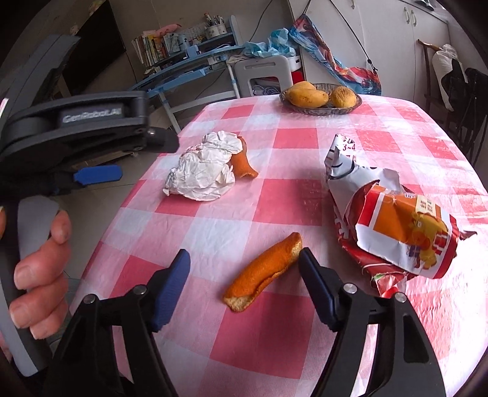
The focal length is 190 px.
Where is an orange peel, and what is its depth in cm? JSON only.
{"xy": [264, 272], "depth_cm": 10.9}
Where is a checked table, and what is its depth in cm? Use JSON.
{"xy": [274, 345], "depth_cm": 8.6}
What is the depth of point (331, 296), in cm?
6.9
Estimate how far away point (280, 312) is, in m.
0.100
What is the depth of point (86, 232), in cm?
97.7
